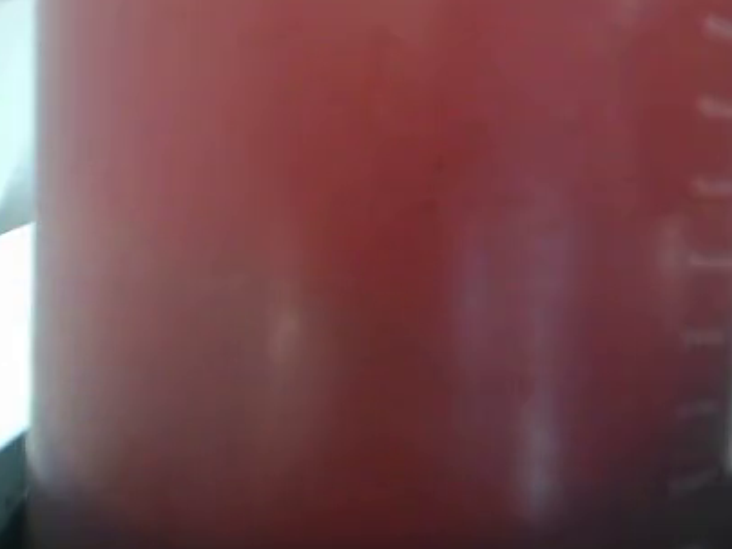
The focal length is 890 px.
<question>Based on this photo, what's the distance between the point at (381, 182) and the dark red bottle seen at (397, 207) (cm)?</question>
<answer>0.2cm</answer>
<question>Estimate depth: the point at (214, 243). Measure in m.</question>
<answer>Approximately 0.067m.</answer>
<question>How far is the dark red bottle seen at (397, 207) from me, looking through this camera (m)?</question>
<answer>0.065m or so.</answer>
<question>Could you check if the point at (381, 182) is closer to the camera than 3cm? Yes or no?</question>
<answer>No</answer>
